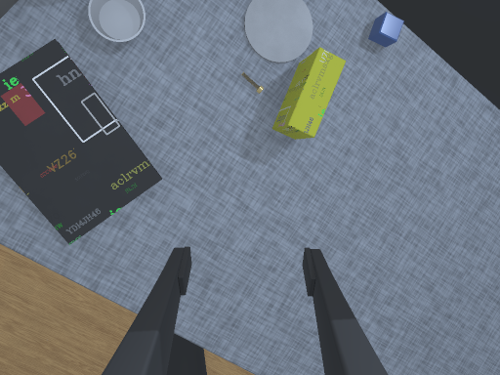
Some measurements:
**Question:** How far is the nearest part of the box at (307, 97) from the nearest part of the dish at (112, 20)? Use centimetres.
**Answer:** 18

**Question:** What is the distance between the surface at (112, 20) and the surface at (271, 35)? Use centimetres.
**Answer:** 19

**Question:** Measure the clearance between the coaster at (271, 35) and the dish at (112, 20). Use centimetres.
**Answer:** 12

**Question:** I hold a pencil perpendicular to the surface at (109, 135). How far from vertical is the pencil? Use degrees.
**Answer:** 0

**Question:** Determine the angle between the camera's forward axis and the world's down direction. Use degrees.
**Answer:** 13

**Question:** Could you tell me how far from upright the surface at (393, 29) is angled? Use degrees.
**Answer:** 90

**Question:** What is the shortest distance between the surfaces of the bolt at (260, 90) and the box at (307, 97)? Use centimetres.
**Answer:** 3

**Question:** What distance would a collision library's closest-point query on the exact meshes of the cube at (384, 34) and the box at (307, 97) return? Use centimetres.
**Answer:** 8

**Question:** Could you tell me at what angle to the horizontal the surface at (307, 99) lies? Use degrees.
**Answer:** 0

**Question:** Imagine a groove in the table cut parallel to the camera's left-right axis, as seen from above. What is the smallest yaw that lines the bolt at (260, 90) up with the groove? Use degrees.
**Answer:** 40

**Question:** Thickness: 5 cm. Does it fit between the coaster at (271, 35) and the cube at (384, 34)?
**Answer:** Yep.

